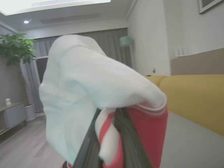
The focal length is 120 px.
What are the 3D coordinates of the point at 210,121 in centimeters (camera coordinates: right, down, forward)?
(67.8, 25.6, 80.7)

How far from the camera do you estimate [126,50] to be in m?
3.562

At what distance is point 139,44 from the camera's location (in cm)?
283.4

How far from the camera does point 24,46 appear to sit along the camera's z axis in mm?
2498

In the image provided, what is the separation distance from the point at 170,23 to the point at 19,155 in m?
2.572

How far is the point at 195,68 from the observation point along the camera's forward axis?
1306 mm

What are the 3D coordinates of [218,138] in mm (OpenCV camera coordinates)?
(610, 313, 660)

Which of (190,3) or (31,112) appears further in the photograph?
(31,112)

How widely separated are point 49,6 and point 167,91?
2.781 metres

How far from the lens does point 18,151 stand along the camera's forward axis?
4.702 ft

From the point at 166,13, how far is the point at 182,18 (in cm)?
24.9

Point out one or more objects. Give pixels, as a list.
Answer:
- garment (91, 78)

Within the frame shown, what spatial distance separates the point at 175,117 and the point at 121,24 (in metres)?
3.154

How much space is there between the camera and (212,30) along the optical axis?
4.360 ft

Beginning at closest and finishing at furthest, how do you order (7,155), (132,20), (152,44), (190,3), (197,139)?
1. (197,139)
2. (7,155)
3. (190,3)
4. (152,44)
5. (132,20)

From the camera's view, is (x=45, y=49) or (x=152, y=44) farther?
(x=45, y=49)

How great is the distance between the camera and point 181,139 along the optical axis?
0.677 meters

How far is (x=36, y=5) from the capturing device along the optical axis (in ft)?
8.030
